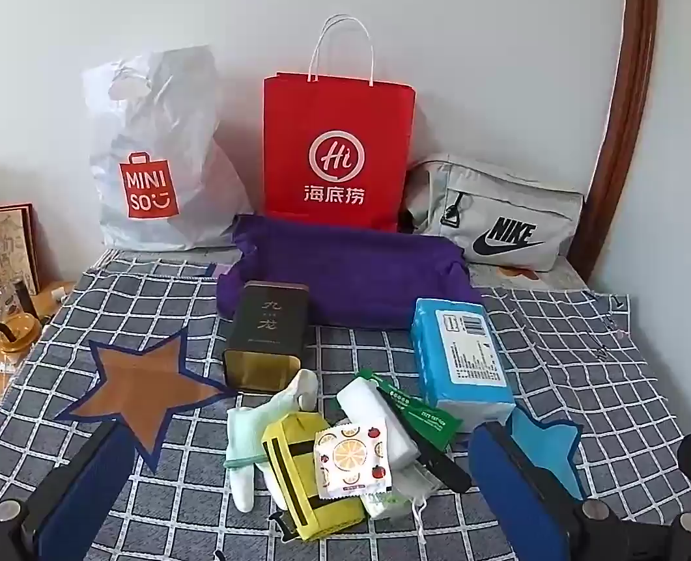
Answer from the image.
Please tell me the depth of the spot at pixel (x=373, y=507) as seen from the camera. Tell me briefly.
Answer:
The spot at pixel (x=373, y=507) lies at roughly 11.3 inches from the camera.
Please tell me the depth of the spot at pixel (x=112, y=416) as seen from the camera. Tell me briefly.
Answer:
The spot at pixel (x=112, y=416) lies at roughly 13.6 inches from the camera.
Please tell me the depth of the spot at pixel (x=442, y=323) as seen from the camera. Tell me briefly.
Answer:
The spot at pixel (x=442, y=323) lies at roughly 17.9 inches from the camera.
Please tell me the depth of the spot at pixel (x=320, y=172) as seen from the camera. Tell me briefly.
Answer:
The spot at pixel (x=320, y=172) lies at roughly 24.5 inches from the camera.
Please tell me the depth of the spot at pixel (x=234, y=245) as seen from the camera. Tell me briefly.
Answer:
The spot at pixel (x=234, y=245) lies at roughly 25.4 inches from the camera.
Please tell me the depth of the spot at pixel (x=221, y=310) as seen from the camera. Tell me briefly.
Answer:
The spot at pixel (x=221, y=310) lies at roughly 19.4 inches from the camera.
